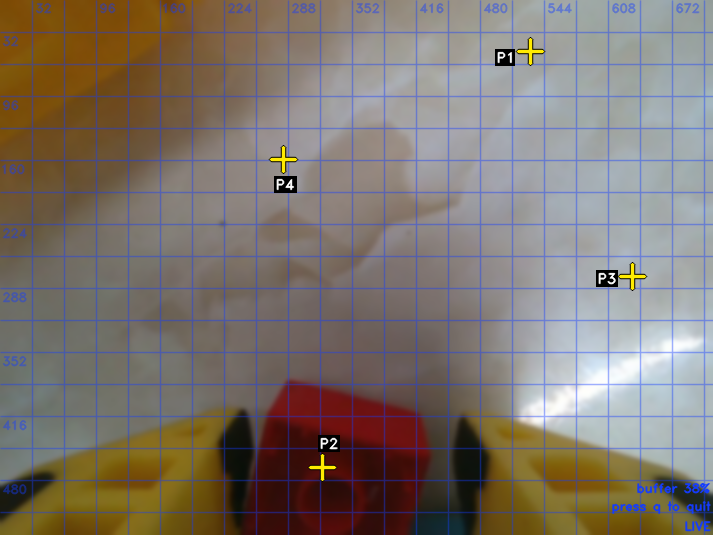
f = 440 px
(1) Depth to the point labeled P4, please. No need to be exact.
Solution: 10 centimetres.
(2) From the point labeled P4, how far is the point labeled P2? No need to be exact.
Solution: 7 centimetres.
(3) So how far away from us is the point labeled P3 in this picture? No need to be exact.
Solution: 10 centimetres.
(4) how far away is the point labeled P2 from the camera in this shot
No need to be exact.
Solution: 8 centimetres.
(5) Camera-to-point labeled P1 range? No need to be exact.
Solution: 10 centimetres.
